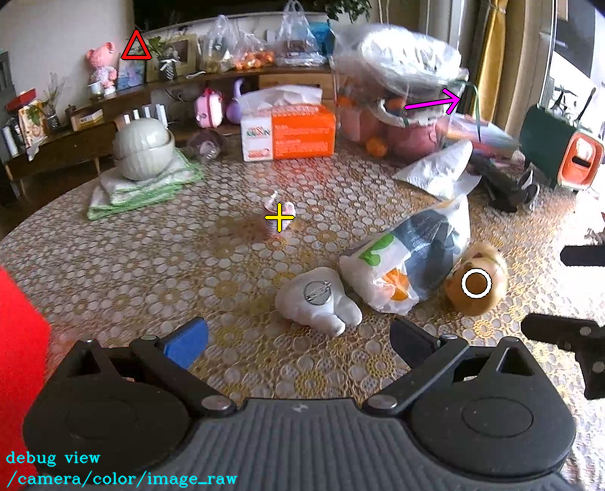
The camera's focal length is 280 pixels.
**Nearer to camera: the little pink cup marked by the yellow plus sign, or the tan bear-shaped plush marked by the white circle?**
The tan bear-shaped plush

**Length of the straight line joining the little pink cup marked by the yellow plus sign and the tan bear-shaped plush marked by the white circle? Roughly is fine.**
18 cm

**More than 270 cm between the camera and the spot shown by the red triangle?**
No

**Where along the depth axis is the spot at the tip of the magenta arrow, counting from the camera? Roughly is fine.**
34 cm

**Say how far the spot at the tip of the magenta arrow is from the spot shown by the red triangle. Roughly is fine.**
186 cm

